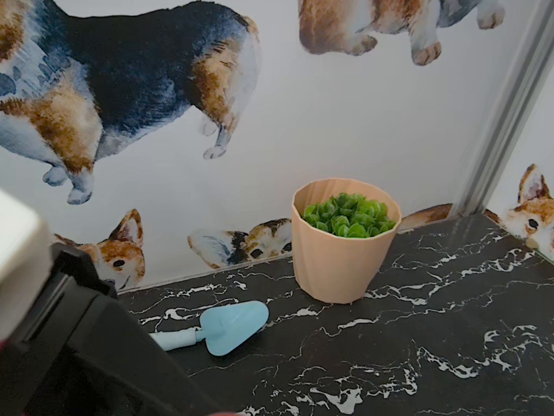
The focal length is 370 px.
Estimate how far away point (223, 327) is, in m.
0.47
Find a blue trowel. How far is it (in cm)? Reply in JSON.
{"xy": [218, 327], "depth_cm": 46.8}
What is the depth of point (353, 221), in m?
0.44
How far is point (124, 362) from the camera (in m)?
0.11
